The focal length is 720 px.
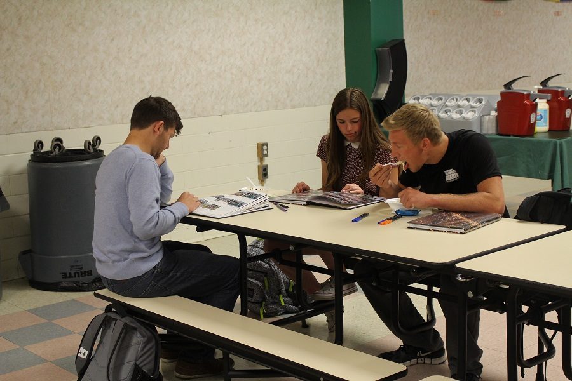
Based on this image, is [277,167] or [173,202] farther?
[277,167]

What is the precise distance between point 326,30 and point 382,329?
12.5 feet

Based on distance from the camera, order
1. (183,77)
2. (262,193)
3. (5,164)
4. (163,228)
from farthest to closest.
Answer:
1. (183,77)
2. (5,164)
3. (262,193)
4. (163,228)

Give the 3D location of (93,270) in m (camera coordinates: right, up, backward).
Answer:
(-1.34, -0.55, -4.96)

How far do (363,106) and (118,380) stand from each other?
6.00 ft

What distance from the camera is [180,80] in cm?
595

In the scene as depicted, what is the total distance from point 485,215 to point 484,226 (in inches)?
3.5

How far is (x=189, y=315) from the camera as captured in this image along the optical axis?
2904 mm

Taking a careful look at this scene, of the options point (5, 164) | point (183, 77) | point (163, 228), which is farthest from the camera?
point (183, 77)

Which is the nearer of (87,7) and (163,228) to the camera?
(163,228)

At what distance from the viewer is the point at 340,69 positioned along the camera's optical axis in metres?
7.12

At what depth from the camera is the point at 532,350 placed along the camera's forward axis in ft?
11.7

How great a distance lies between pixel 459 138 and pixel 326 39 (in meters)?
4.02

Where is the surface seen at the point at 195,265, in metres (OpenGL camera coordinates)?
(-0.41, -0.34, -3.22)

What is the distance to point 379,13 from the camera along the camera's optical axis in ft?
21.0

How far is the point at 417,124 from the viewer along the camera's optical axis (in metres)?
3.08

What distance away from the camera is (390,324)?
11.0 ft

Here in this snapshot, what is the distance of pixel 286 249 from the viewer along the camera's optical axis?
3.74 meters

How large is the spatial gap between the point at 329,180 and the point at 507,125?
2192mm

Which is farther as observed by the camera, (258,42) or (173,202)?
(258,42)

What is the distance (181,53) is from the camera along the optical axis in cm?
593

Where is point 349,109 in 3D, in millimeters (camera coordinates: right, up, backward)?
(333, 422, -3730)

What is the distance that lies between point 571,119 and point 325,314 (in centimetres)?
291
